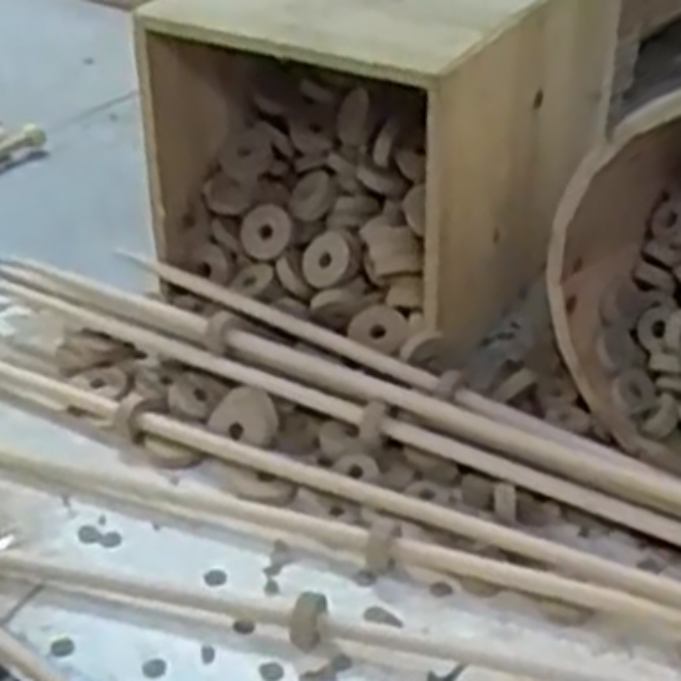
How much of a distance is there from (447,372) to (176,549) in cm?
17.0

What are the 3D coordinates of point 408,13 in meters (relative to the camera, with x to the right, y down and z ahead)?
(0.038, -0.182, 0.719)

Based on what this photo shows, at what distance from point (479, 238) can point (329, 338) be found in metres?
0.105

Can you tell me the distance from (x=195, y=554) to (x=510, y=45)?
1.066 feet

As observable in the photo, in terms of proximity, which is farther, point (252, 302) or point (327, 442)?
point (252, 302)

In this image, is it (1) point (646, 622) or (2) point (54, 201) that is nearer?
(1) point (646, 622)

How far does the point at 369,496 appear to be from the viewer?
67.4 centimetres

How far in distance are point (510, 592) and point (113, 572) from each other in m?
0.196

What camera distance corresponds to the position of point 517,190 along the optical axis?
30.88 inches

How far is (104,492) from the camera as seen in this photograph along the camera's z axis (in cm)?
69.8

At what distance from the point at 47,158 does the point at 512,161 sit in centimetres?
42.5

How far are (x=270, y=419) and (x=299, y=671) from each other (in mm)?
164

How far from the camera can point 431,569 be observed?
63.4 cm

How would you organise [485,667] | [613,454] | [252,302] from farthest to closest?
[252,302] > [613,454] > [485,667]

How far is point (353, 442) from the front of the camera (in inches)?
27.33

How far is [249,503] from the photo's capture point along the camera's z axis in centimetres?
68.0

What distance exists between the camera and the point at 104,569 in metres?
0.656

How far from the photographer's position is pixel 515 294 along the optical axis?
2.716 ft

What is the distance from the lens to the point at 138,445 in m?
0.731

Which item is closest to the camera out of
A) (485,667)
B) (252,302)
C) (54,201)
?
(485,667)

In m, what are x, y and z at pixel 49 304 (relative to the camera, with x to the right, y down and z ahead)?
(-0.184, -0.023, 0.835)

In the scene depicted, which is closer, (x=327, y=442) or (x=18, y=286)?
(x=327, y=442)

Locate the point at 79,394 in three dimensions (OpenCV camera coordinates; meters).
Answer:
(-0.151, 0.031, 0.762)
